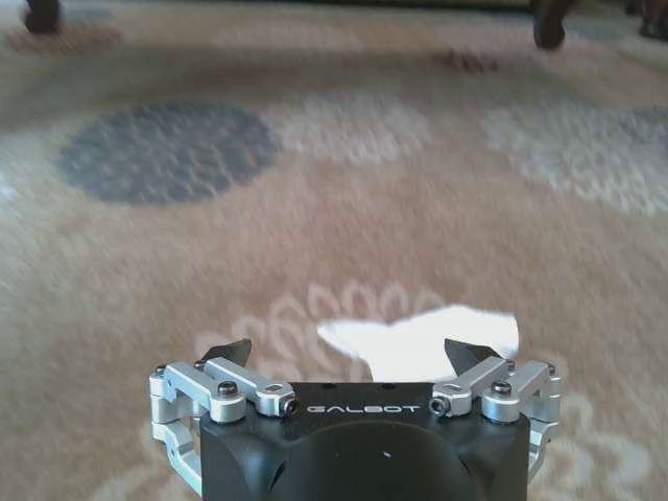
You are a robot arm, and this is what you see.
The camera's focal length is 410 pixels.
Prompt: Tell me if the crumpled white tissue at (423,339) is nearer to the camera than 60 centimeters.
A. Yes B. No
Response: A. Yes

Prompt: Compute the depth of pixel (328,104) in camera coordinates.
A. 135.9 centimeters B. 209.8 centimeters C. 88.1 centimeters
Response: C. 88.1 centimeters

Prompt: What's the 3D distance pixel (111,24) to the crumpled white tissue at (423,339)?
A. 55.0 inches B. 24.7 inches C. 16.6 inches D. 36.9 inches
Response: A. 55.0 inches

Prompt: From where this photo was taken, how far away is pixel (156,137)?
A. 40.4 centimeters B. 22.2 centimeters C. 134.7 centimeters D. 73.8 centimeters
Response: D. 73.8 centimeters

